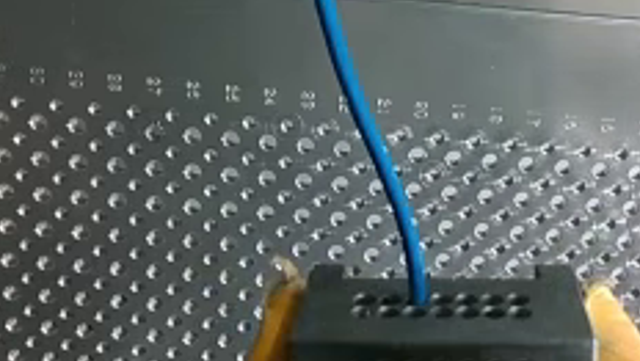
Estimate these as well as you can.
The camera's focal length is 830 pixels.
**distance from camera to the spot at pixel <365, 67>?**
17.1 inches

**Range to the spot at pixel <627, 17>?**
16.2 inches

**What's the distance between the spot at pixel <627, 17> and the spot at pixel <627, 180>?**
3.4 inches

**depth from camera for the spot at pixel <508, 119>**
17.0 inches

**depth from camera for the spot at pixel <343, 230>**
18.1 inches

